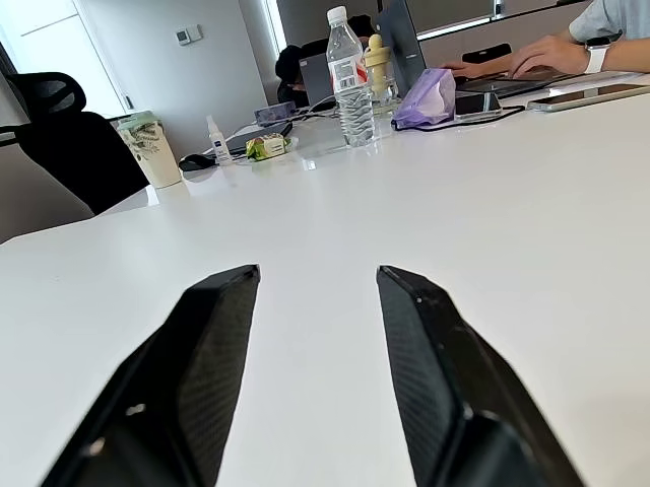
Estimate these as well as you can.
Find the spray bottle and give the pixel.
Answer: (215, 137)
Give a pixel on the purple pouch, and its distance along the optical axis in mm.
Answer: (426, 99), 587 millimeters
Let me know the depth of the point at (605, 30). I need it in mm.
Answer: 807
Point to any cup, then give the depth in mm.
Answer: (151, 151), 641 millimeters
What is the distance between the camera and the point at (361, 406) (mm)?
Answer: 144
